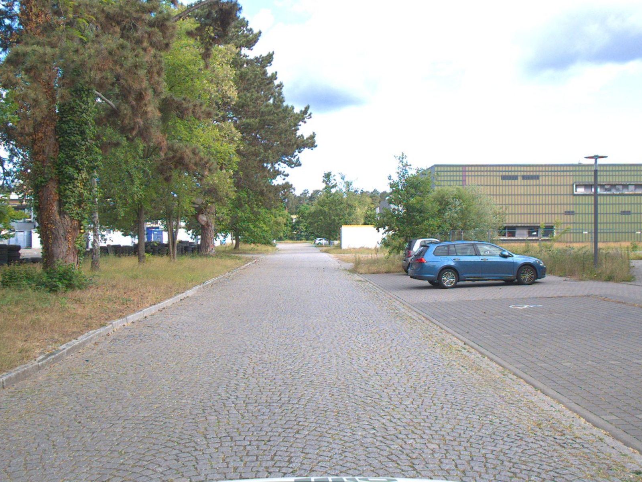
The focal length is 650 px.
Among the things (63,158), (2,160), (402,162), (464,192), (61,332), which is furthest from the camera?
(464,192)

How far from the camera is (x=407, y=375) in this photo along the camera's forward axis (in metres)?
7.60

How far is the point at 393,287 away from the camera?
22684mm

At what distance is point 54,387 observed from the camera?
7231 mm

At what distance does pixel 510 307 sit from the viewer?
15.4 metres

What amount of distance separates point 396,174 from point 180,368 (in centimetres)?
2633

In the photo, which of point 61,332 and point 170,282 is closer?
point 61,332

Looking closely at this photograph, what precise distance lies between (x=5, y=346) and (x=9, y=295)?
490cm

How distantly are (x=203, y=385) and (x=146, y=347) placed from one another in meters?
3.02

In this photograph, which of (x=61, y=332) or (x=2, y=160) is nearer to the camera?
(x=61, y=332)

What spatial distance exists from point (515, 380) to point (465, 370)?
60 centimetres

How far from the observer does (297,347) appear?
30.7 feet

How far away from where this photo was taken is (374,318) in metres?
13.3

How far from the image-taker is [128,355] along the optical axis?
362 inches

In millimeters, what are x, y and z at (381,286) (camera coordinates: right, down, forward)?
(2136, 1543, 22805)

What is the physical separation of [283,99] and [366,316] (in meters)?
24.3

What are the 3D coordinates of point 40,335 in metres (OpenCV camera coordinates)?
(-4.33, 1.38, 9.94)

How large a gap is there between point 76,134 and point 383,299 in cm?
890

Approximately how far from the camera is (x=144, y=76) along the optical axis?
11.7m

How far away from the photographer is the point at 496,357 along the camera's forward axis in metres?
9.24

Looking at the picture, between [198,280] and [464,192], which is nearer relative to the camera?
[198,280]

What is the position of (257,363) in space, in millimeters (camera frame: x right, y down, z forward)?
(-813, 1474, 8203)

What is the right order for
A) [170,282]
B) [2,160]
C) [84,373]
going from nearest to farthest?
[84,373], [2,160], [170,282]
